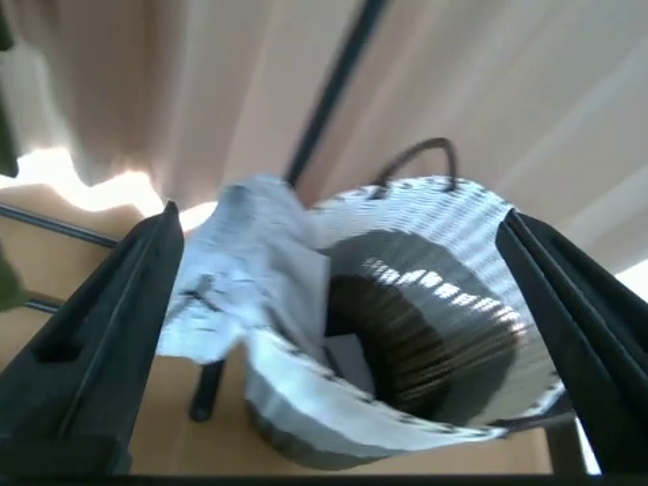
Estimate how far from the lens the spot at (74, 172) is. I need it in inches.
~31.6 inches
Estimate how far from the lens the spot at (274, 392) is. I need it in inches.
~21.1 inches
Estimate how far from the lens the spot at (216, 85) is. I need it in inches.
~27.9 inches
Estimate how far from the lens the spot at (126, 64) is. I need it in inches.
~26.2 inches
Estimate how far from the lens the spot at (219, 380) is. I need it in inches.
~28.7 inches
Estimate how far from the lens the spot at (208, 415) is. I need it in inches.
~27.7 inches
